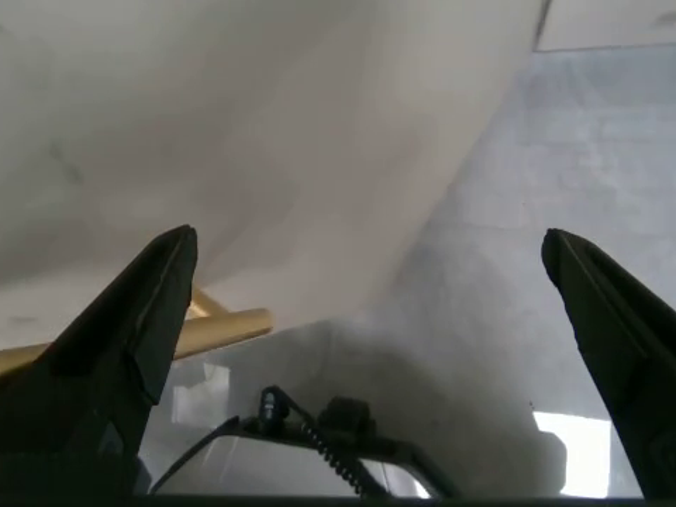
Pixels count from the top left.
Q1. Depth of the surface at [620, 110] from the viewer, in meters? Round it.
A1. 0.65 meters.

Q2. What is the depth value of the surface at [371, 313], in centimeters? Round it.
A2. 73 centimeters.

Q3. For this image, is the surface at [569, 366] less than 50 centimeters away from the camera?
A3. No.

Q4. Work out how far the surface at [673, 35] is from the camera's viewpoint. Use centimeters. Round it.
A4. 50 centimeters.

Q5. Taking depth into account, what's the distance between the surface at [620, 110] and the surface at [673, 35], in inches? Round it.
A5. 6 inches.

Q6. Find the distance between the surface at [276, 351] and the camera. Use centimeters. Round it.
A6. 78 centimeters.

